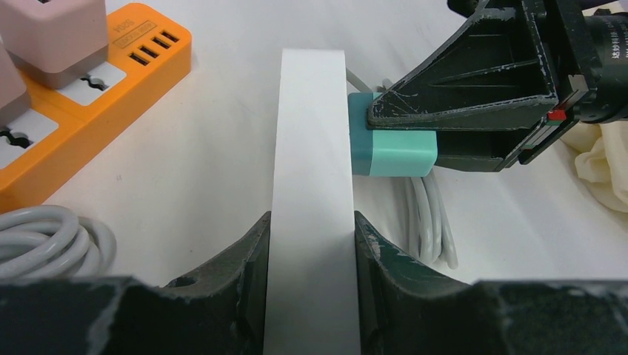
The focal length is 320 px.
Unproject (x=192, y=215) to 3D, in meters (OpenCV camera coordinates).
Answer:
(-0.078, 0.023, 0.196)

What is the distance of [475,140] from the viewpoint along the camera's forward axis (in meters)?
0.185

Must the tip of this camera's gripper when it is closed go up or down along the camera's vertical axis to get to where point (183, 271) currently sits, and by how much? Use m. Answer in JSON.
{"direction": "down", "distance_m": 0.034}

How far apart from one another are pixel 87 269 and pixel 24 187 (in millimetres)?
50

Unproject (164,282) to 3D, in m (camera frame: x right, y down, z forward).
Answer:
(-0.084, 0.057, 0.173)

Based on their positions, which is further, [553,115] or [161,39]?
[161,39]

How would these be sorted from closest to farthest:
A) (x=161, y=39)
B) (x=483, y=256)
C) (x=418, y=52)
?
(x=161, y=39) → (x=483, y=256) → (x=418, y=52)

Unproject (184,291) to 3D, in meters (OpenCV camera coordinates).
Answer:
(-0.026, 0.022, 0.062)

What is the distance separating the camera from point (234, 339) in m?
0.065

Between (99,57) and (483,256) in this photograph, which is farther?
(483,256)

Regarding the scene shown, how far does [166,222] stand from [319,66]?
0.127 meters

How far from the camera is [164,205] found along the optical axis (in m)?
0.193

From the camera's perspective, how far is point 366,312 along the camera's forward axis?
0.098 metres

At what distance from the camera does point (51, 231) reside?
0.492 ft

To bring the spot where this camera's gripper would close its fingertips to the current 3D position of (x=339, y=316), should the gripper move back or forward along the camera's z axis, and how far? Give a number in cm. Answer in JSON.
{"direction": "back", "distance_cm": 4.7}

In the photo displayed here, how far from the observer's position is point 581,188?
38.6cm

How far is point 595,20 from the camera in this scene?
0.162m

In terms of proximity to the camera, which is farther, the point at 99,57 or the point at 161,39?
the point at 161,39

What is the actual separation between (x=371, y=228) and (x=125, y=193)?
151mm

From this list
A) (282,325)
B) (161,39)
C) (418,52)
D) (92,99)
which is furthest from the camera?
(418,52)

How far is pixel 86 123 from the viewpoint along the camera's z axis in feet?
0.555

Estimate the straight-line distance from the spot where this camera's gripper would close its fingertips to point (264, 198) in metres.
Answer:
0.079

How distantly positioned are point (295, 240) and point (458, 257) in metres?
0.197

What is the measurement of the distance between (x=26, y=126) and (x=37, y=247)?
6.3 centimetres

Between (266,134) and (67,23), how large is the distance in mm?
131

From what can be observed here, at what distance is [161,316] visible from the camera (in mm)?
41

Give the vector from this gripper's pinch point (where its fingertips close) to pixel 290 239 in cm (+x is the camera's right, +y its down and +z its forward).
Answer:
(-0.8, 0.3, -3.7)
